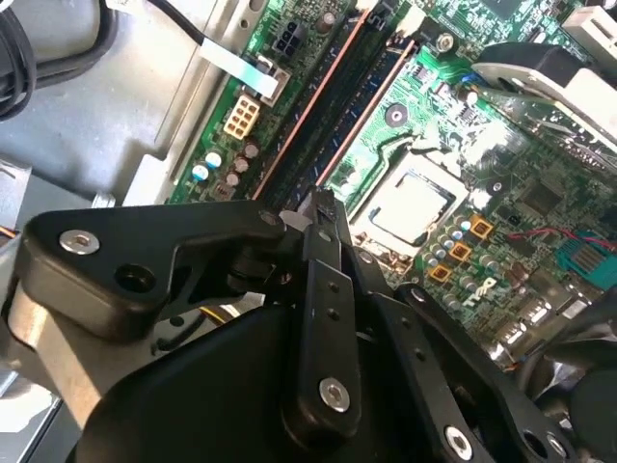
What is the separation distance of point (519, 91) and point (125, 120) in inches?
7.48

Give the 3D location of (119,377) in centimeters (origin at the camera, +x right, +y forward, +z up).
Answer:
(-3.1, 6.2, -2.4)

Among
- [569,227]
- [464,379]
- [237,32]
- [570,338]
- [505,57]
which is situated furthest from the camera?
[569,227]

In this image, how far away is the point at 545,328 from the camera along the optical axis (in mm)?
243

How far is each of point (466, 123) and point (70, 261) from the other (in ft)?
0.634

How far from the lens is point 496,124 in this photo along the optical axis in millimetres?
201

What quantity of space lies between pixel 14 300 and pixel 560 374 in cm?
23.5

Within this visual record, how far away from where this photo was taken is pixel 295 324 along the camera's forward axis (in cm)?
8.1

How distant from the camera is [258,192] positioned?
6.95 inches

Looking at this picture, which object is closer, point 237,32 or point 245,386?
point 245,386

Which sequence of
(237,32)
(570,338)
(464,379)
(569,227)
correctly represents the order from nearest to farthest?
(464,379), (237,32), (570,338), (569,227)

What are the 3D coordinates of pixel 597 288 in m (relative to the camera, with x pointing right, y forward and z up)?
(0.165, 0.215, -0.033)

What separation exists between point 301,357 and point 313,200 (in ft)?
0.289

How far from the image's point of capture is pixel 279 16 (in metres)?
0.171

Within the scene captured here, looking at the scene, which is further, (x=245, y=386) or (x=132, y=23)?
(x=132, y=23)

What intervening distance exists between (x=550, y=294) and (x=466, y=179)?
0.353 feet

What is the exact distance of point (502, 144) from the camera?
206 mm

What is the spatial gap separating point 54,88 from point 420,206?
0.671 feet

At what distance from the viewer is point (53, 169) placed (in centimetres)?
21.3

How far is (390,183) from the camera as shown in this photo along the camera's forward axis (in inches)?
8.22

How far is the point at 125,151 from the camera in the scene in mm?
211

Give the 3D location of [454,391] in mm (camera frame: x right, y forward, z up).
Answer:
(37, 95, -40)

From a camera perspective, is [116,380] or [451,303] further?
[451,303]
